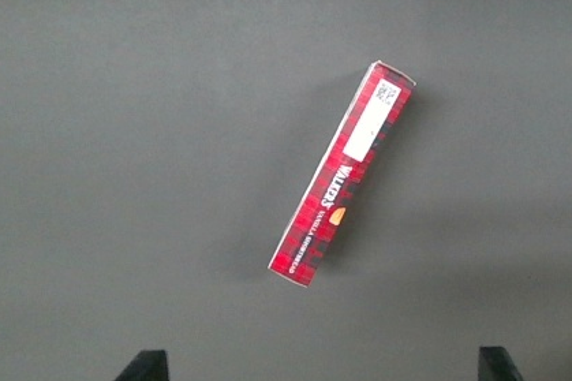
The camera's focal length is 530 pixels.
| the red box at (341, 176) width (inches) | 1.6 |
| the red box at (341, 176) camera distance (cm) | 47.7 |
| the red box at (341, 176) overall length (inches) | 8.7 |
